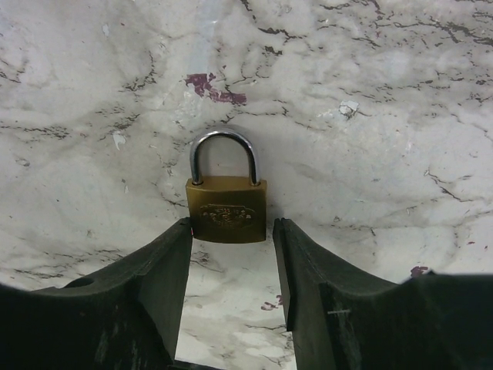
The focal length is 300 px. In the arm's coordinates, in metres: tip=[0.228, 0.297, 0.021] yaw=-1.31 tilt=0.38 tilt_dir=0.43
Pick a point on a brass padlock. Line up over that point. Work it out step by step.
Brass padlock: at (226, 210)
Where the gripper would land: (237, 226)
Offset right in the image: about -0.004 m
Offset up in the image: about 0.011 m
Image right, in the arm's axes = (cos(yaw), sin(yaw)) = (cos(-1.31), sin(-1.31)) = (0.258, -0.966)
Image up, in the arm's axes = (-sin(yaw), cos(yaw)) = (0.966, 0.258)
Move = offset right * image right + offset up * image up = -0.004 * (0.258, -0.966) + 0.011 * (0.966, 0.258) = (0.010, 0.007) m
Target = tip + move = (0.228, 0.297) + (0.010, 0.007) = (0.238, 0.304) m
Distance to move = sqrt(0.010^2 + 0.007^2) = 0.012 m
Lined up before moving (within 0.02 m)? 0.012 < 0.02, so yes
